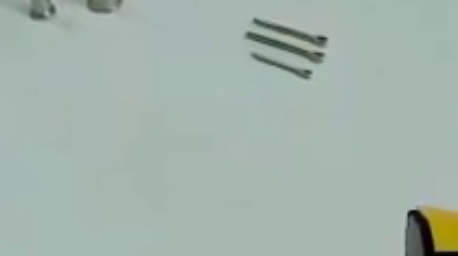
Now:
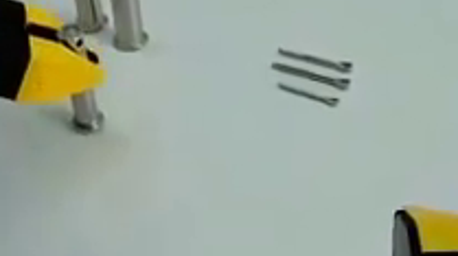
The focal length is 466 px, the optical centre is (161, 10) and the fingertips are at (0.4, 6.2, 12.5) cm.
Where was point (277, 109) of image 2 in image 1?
[251, 80]
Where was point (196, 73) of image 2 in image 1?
[169, 38]
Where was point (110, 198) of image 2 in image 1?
[80, 163]
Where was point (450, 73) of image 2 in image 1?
[426, 55]
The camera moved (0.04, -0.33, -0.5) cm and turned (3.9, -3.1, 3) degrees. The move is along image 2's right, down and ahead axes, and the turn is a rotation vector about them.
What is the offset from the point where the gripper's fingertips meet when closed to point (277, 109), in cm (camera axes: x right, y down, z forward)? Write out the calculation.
Match in image 1: (251, 80)
Lens distortion: small
Without the rotation = (251, 80) rotated by (-3.9, 3.1, -3) degrees = (283, 108)
Disparity in x = 283 - 277 = 6 px, too small to triangulate
Depth ~ 25.8 cm
Right of the camera ~ 6.7 cm
Down from the camera ~ 5.7 cm
From the fingertips = (right, down, depth) - fingertips = (6.7, 5.7, 25.8) - (0.4, 6.2, 12.5) = (6.3, -0.5, 13.3) cm
Between the fingers? no
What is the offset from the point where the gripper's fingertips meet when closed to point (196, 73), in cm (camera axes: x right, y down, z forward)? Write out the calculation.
Match in image 1: (169, 38)
Lens distortion: small
Without the rotation = (169, 38) rotated by (-3.9, 3.1, -3) degrees = (197, 69)
Disparity in y = 69 - 73 = -4 px, too small to triangulate
Depth ~ 29.7 cm
Right of the camera = (x - centre x) * depth / focal length = (196 - 161) * 29.7 / 466 = 2.2 cm
Down from the camera = (y - centre y) * depth / focal length = (73 - 10) * 29.7 / 466 = 4.0 cm
From the fingertips = (right, down, depth) - fingertips = (2.2, 4.0, 29.7) - (0.4, 6.2, 12.5) = (1.8, -2.2, 17.2) cm
Between the fingers? no
